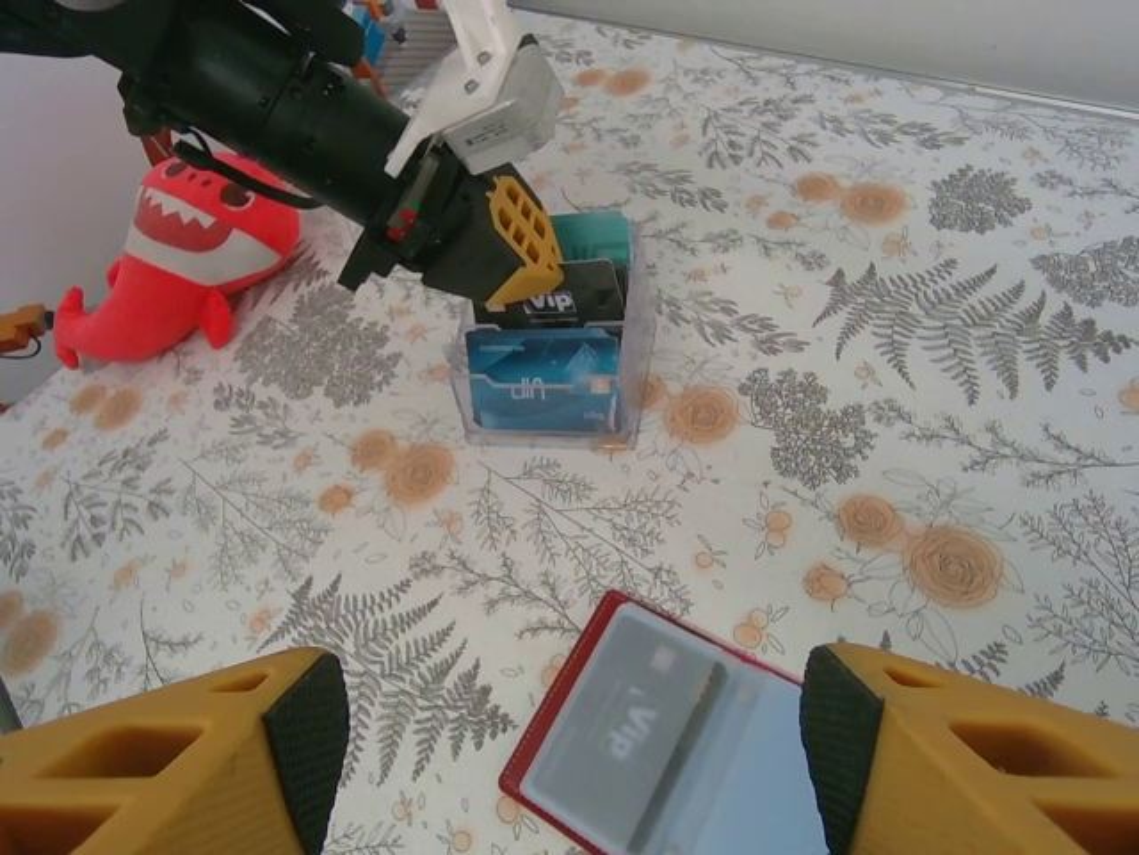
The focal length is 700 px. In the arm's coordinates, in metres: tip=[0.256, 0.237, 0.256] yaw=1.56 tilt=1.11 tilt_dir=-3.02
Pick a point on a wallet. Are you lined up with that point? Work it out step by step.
Wallet: pixel (662, 743)
Spot straight below the gripper: (726, 852)
Error right in the image ~ -0.020 m
Error up in the image ~ 0.041 m
Image right, in the arm's axes = (cos(yaw), sin(yaw)) = (cos(1.56), sin(1.56)) = (0.011, 1.000)
Image up, in the arm's axes = (-sin(yaw), cos(yaw)) = (-1.000, 0.011)
Move = error right * image right + error up * image up = -0.020 * (0.011, 1.000) + 0.041 * (-1.000, 0.011) = (-0.041, -0.020) m
Target = tip + move = (0.256, 0.237) + (-0.041, -0.020) = (0.215, 0.217) m
Length of the move = sqrt((-0.041)**2 + (-0.020)**2) = 0.046 m
Lined up (within 0.02 m)? 0.046 >= 0.02, so no
